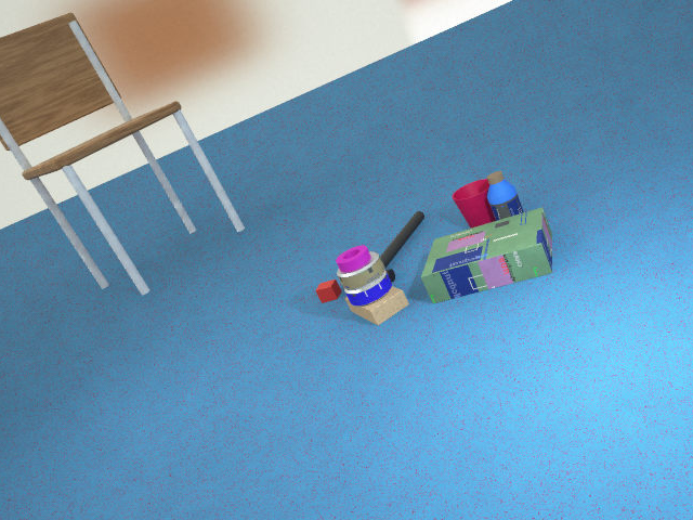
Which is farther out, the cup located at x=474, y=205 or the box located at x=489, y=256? cup
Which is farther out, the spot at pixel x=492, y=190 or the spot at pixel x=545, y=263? spot at pixel x=492, y=190
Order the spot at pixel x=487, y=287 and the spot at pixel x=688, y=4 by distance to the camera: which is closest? spot at pixel x=487, y=287
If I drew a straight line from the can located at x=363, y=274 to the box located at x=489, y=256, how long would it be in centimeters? 22.6
